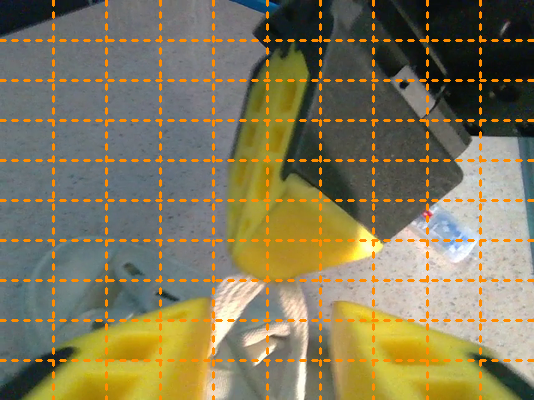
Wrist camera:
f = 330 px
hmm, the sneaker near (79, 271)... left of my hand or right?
For alignment with the sneaker near (79, 271), the direction of travel is left.

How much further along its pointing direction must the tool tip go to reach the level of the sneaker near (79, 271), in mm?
Along where the gripper points, the separation between its tips and the sneaker near (79, 271) is 89 millimeters.

